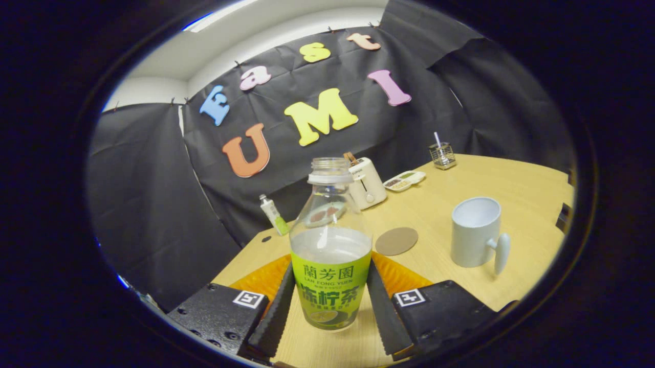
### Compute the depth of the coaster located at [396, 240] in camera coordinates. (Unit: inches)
About 11.9 inches.

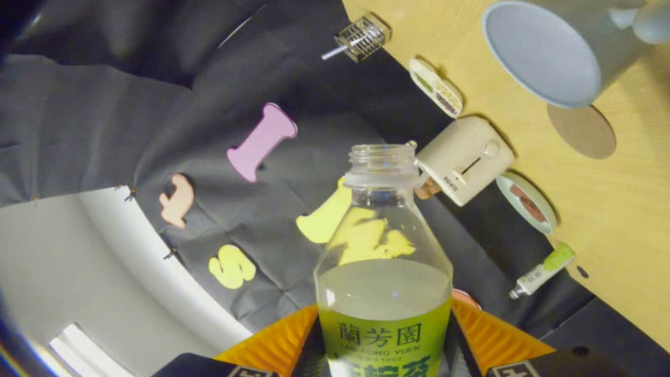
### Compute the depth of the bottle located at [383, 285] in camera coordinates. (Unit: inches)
About 3.8 inches.

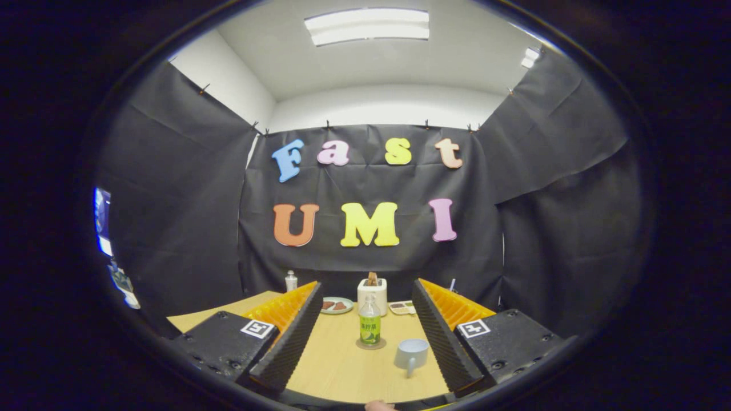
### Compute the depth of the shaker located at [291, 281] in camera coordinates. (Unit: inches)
About 29.0 inches.

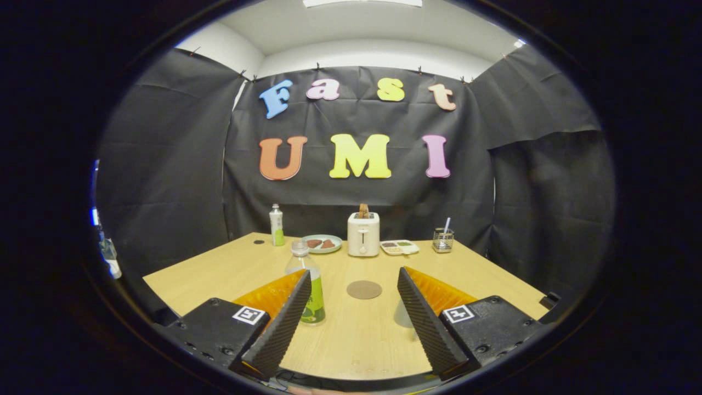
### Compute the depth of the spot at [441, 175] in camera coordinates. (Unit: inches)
About 36.9 inches.

